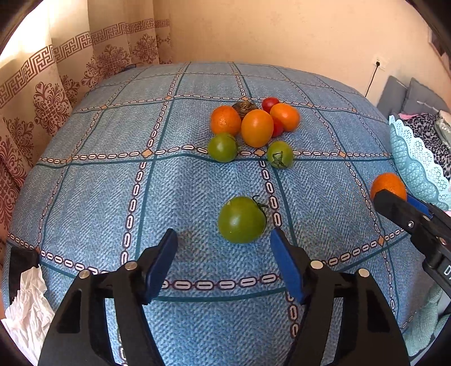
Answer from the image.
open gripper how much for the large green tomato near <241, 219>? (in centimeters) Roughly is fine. 3 centimeters, roughly.
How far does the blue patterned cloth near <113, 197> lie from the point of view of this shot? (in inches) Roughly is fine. The camera is 6 inches from the blue patterned cloth near <113, 197>.
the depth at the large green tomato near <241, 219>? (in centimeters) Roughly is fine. It's roughly 11 centimeters from the lens.
